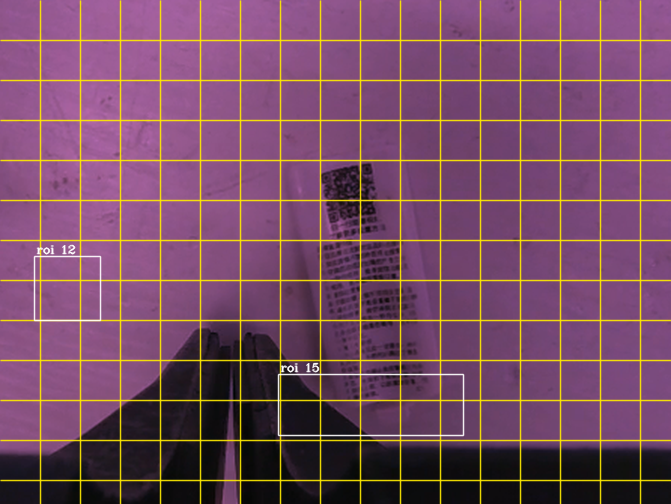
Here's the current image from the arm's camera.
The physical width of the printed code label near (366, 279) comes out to 2.5 centimetres.
